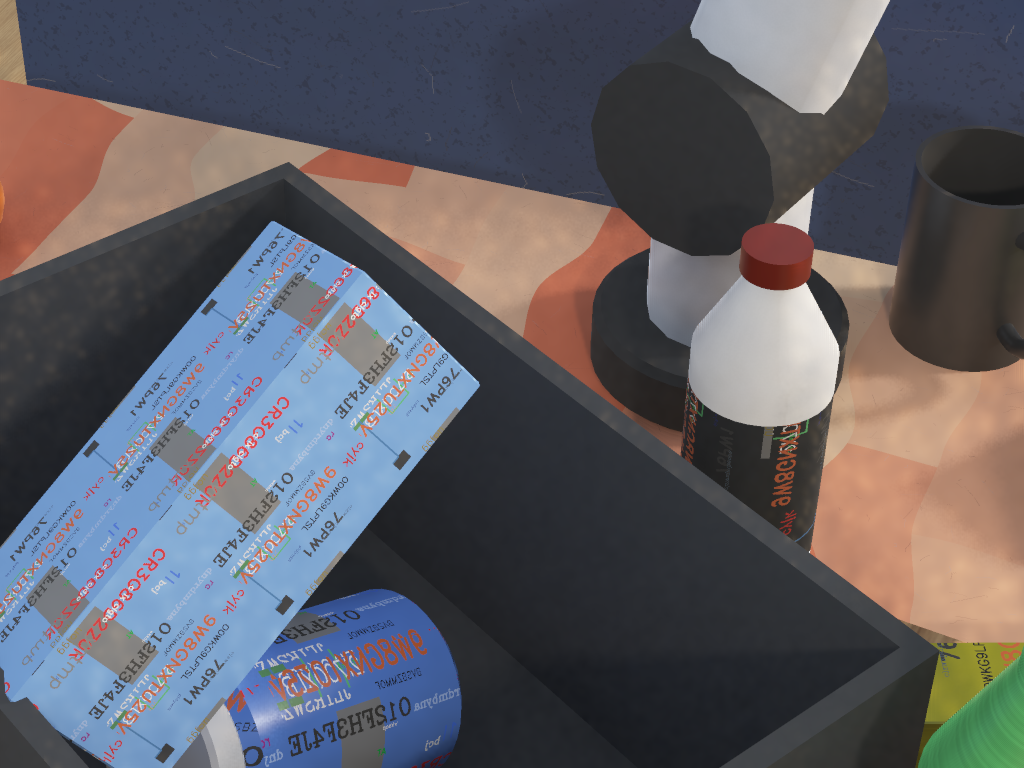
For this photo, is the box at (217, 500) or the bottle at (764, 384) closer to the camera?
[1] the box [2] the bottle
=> 1
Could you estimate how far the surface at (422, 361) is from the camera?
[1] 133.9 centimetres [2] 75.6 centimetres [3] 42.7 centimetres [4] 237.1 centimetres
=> 2
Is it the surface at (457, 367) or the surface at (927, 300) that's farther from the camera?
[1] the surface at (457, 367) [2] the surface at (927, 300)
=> 2
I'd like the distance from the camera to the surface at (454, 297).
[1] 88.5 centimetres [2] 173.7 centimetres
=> 1
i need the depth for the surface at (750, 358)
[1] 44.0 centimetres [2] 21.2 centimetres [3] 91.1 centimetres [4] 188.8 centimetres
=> 3
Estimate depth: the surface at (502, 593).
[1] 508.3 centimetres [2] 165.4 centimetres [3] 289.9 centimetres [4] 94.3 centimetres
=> 4
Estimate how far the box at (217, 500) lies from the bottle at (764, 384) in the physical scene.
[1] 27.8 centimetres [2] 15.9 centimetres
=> 1
